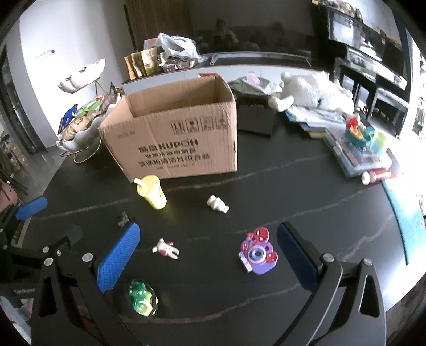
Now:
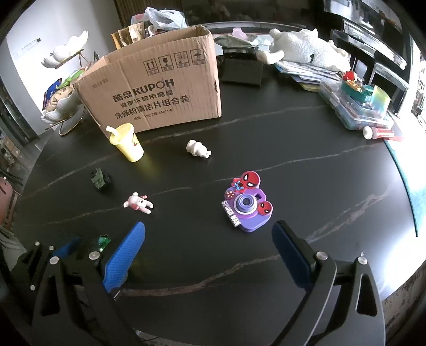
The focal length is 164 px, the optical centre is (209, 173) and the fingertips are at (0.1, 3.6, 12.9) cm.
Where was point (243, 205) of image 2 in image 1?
[255, 256]
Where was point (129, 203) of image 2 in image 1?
[157, 249]
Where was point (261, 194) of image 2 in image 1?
[269, 246]
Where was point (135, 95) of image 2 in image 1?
[160, 149]
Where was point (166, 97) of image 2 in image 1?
[189, 154]
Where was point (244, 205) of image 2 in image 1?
[256, 256]
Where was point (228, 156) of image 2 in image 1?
[244, 210]
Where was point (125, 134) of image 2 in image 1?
[152, 188]
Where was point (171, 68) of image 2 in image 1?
[196, 130]
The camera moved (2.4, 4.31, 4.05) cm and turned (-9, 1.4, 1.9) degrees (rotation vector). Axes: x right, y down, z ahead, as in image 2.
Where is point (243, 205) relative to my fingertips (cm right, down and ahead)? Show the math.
Match in image 1: (255, 256)
Lens distortion: too large to triangulate
Estimated depth ≈ 16.2 cm
Right of the camera = (x − centre x) × depth / focal length = (243 − 209) × 16.2 / 164 = 3.4 cm
Down from the camera = (y − centre y) × depth / focal length = (205 − 173) × 16.2 / 164 = 3.2 cm
Offset = (right, down, depth) − fingertips = (3.4, 3.2, 16.2) − (0.1, 3.6, 12.9) = (3.3, -0.4, 3.3) cm
Is that point where the fingertips would close? no
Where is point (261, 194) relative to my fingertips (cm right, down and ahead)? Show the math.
Match in image 1: (269, 246)
Lens distortion: too large to triangulate
Estimated depth ≈ 17.3 cm
Right of the camera ≈ 5.7 cm
Down from the camera ≈ 2.3 cm
Offset = (right, down, depth) − fingertips = (5.7, 2.3, 17.3) − (0.1, 3.6, 12.9) = (5.6, -1.3, 4.4) cm
Is that point where the fingertips would close? no
